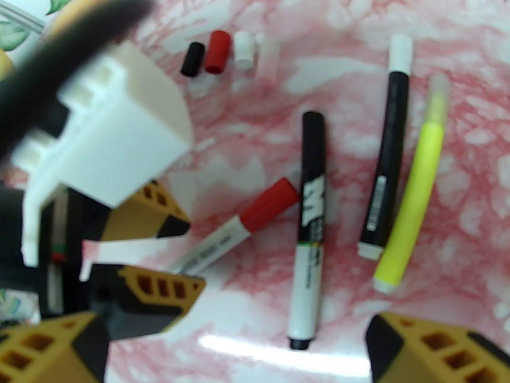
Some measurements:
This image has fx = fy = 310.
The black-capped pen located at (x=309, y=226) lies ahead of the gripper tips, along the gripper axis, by 3 inches.
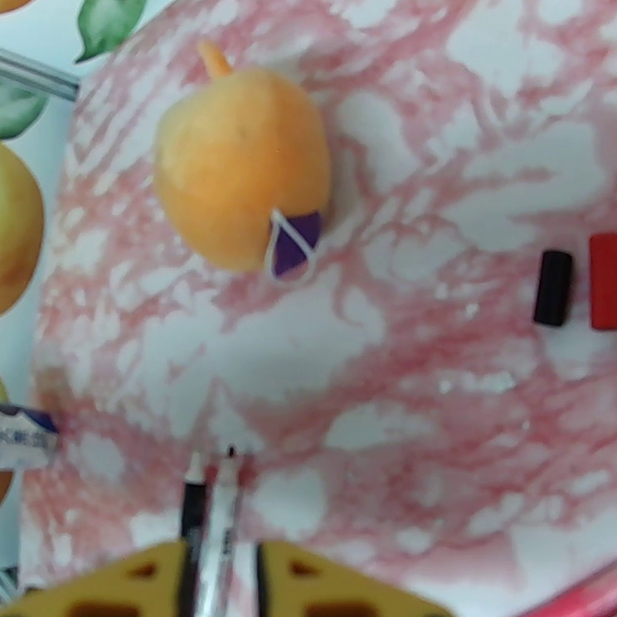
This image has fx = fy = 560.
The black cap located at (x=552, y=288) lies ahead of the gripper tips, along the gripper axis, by 5 inches.
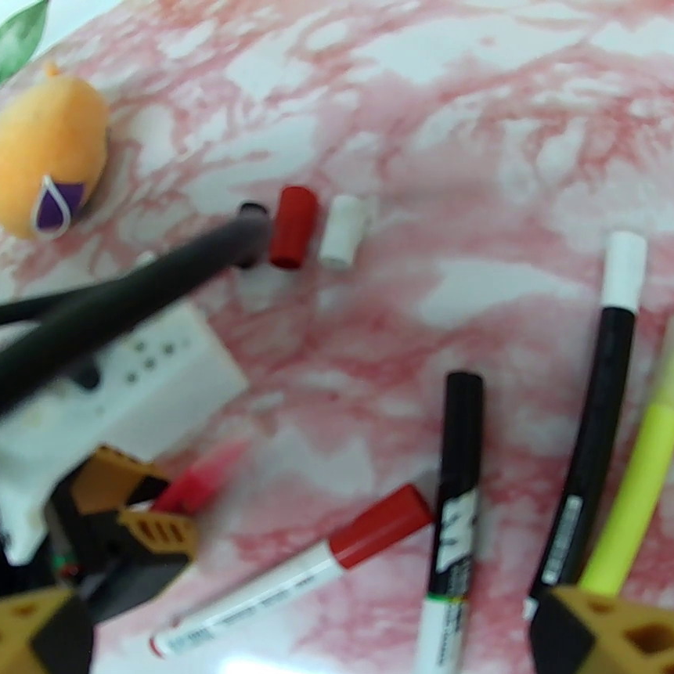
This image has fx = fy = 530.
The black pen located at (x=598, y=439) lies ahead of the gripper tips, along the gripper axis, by 3 inches.
